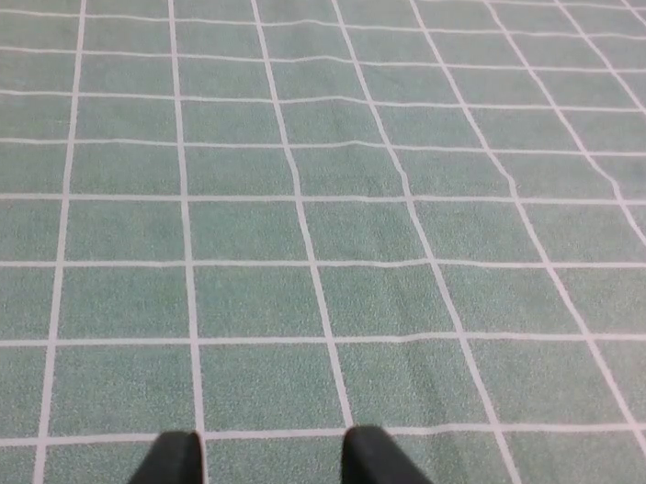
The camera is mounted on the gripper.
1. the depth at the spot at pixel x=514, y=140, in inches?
Roughly 16.3 inches
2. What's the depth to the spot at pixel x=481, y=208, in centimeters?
Roughly 37.0 centimeters
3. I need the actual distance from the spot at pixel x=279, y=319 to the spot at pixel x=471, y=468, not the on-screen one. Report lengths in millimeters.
Roughly 84 millimeters
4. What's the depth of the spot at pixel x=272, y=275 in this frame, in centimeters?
Roughly 31.8 centimeters
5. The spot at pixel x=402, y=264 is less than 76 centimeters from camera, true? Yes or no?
Yes
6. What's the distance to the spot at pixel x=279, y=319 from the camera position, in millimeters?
Roughly 301 millimeters
